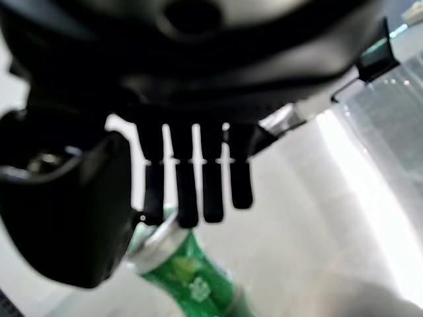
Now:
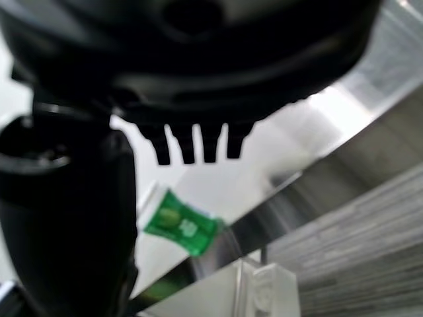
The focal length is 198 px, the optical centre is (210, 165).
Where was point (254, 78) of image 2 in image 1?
on the gripper
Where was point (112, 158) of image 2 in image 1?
on the gripper
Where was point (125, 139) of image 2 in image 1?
on the gripper
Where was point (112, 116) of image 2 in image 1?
on the gripper
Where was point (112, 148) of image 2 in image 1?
on the gripper
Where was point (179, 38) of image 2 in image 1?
on the gripper
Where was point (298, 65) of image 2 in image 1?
on the gripper
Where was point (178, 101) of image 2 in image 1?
on the gripper
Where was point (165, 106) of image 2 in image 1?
on the gripper
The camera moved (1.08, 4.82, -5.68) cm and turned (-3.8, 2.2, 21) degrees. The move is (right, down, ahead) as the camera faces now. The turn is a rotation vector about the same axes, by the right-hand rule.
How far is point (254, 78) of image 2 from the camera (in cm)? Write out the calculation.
In image 1: it moves with the camera, so can't triangulate
Depth ≈ 6.3 cm
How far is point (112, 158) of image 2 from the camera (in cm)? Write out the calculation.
In image 1: it moves with the camera, so can't triangulate
Depth ≈ 6.6 cm
